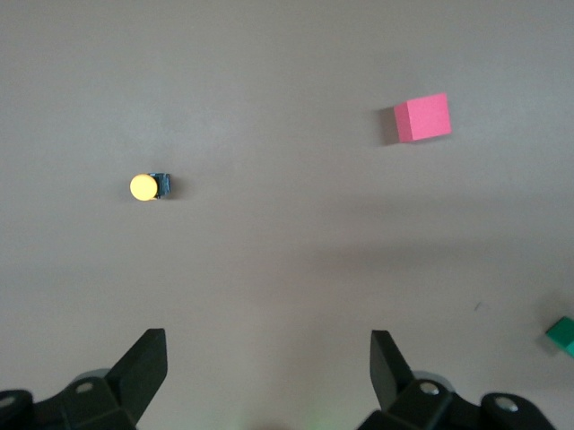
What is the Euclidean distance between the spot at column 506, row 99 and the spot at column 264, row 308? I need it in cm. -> 54.1
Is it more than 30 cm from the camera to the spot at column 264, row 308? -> Yes.
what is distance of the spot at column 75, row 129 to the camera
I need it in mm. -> 563
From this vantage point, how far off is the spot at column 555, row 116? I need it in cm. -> 57.4
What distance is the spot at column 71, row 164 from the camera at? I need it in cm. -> 57.3
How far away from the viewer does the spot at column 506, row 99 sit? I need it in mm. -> 568
